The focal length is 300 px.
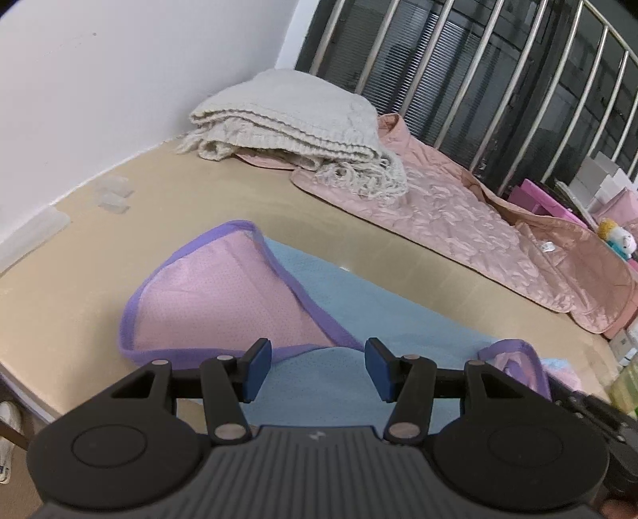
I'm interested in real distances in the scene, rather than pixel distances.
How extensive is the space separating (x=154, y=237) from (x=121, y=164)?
0.17m

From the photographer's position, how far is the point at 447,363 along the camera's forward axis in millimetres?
211

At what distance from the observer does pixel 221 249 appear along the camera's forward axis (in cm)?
23.6

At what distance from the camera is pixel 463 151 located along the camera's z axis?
77.2 centimetres

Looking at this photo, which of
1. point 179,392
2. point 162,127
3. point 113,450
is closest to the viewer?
point 113,450

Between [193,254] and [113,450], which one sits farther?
[193,254]

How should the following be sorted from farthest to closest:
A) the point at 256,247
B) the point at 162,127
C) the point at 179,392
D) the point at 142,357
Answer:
1. the point at 162,127
2. the point at 256,247
3. the point at 142,357
4. the point at 179,392

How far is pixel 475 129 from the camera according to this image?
72.3 cm

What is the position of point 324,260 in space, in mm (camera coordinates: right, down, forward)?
(5, -9, 258)

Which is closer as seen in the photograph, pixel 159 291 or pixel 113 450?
pixel 113 450

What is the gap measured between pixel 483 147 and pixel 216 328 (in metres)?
0.88

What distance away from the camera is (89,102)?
7.74 inches

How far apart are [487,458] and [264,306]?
0.584 feet

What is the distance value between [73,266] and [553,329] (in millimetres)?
557

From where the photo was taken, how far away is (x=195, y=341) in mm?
165

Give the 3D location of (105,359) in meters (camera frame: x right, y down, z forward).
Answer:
(-0.120, 0.050, 0.132)

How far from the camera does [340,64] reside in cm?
69.7

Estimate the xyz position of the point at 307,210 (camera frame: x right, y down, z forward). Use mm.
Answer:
(-13, -71, 342)

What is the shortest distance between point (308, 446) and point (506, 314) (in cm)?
34.7

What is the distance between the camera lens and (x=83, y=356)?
12.6 cm

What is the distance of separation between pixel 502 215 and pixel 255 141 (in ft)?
2.10

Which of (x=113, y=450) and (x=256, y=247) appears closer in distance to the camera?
(x=113, y=450)

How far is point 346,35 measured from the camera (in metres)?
0.64
